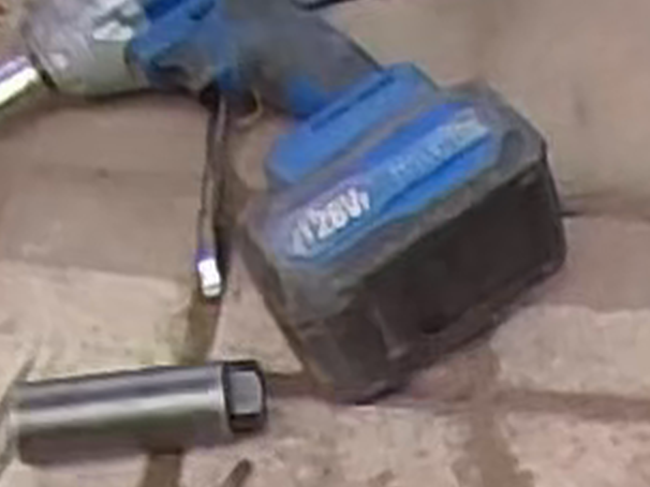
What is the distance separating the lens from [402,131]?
1.923ft

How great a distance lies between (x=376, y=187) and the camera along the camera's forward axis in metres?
0.576

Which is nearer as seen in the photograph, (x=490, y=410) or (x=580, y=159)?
(x=490, y=410)

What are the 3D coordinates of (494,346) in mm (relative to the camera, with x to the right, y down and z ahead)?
(66, 40, 629)

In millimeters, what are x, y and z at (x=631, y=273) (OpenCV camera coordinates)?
(122, 12, 643)

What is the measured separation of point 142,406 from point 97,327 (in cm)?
6.2

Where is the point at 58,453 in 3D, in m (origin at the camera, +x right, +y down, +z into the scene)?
(-0.096, 0.076, 0.601)

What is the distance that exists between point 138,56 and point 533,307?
19.3 centimetres

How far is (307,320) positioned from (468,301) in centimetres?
6.8

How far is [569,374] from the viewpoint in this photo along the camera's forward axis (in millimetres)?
621

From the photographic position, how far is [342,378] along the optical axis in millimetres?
603

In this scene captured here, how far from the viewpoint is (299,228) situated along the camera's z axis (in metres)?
0.576

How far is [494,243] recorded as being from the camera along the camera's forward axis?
58.8cm

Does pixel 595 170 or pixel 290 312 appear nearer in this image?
pixel 290 312

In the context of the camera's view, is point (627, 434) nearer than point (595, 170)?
Yes

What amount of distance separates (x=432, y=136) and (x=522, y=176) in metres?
0.036

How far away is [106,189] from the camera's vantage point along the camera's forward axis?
0.699 meters

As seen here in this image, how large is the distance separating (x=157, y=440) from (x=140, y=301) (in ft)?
0.248

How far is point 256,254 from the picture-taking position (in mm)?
573

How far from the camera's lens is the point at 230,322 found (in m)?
0.645

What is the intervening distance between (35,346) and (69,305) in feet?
0.073
